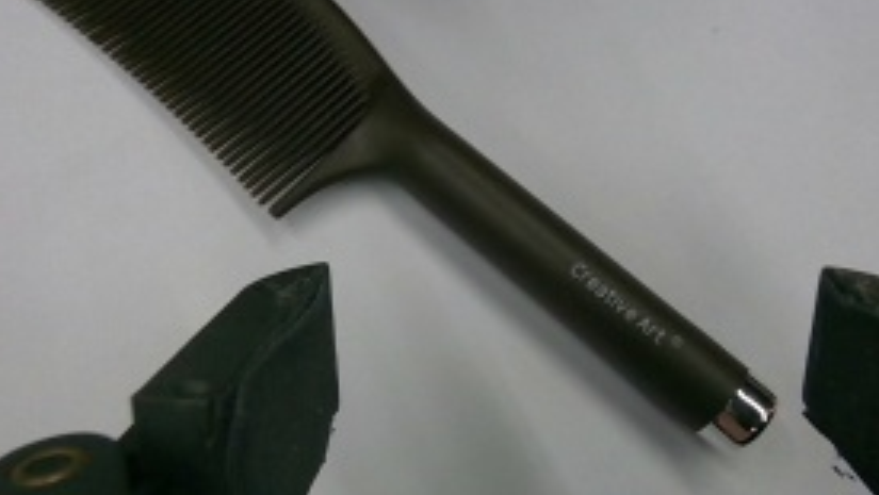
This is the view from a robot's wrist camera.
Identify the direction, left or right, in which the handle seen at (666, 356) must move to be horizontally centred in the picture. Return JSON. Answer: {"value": "left"}
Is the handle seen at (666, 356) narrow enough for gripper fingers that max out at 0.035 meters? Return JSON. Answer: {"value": true}
